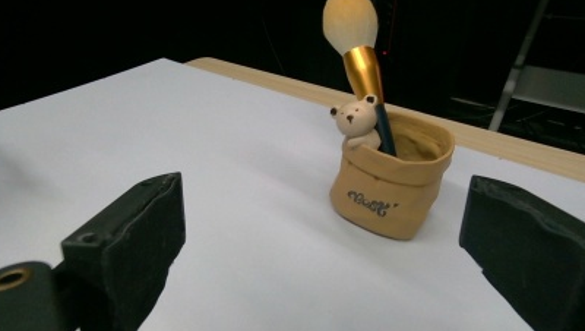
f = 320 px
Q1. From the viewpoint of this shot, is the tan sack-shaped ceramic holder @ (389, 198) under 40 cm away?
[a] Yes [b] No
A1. [a] Yes

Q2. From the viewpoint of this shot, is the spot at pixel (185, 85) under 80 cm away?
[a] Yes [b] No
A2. [a] Yes

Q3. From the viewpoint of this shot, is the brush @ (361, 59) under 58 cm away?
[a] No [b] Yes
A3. [b] Yes

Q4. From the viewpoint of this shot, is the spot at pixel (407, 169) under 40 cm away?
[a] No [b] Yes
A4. [b] Yes

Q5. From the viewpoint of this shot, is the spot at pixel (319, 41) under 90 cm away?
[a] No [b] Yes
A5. [a] No

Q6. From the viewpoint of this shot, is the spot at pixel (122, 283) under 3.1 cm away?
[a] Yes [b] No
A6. [b] No

